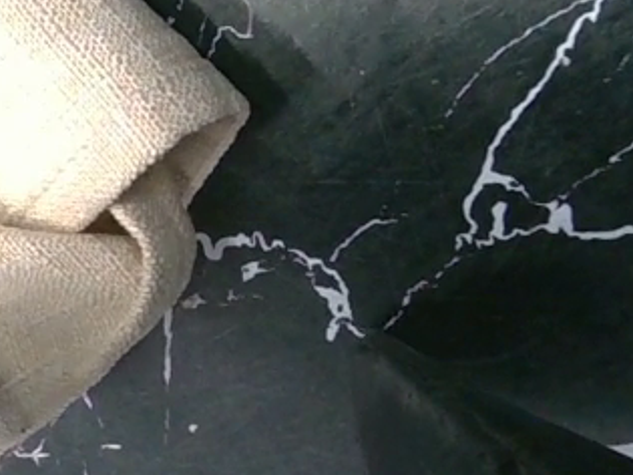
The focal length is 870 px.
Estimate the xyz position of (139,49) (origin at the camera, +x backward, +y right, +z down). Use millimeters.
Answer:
(-126, -26, -28)

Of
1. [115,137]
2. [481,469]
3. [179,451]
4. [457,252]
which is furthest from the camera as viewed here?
[179,451]

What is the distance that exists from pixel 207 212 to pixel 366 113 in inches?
1.34

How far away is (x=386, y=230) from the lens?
14.7 centimetres

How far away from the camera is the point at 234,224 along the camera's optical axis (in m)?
0.155

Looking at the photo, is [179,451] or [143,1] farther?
[179,451]

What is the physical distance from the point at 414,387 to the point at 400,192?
0.117 ft

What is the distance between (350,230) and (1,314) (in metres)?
0.060

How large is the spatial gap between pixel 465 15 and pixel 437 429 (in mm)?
59

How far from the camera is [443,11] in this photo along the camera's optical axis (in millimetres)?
132

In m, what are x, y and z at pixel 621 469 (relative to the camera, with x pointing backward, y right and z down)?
(-0.093, 0.029, 0.023)

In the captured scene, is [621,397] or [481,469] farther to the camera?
[621,397]

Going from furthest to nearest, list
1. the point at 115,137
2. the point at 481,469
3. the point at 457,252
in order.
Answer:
the point at 457,252, the point at 115,137, the point at 481,469

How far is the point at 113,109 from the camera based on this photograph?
124mm

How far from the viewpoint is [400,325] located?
0.501 ft

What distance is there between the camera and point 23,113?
5.10 inches

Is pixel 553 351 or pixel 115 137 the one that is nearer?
pixel 115 137

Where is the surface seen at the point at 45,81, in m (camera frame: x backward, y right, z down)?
(-0.126, -0.041, -0.023)

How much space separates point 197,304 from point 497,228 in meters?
0.056

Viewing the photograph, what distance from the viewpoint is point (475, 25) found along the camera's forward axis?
13.2cm

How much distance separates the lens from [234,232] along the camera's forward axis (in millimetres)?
155

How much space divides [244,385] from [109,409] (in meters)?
0.033

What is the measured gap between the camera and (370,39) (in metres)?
0.136
